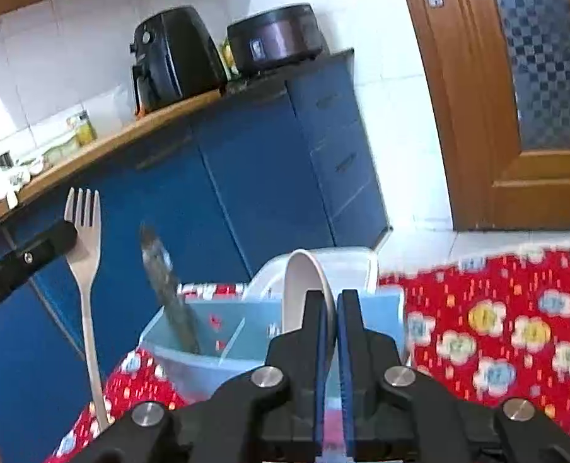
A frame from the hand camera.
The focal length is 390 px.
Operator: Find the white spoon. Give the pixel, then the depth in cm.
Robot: (302, 282), 13.2 centimetres
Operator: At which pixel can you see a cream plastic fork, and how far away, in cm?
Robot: (86, 263), 21.8 centimetres
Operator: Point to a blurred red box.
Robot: This photo doesn't show any blurred red box.
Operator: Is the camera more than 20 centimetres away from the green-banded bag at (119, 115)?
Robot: I'd need a view that shows the green-banded bag, and this one doesn't.
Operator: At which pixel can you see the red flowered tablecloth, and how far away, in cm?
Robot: (516, 333), 31.5 centimetres
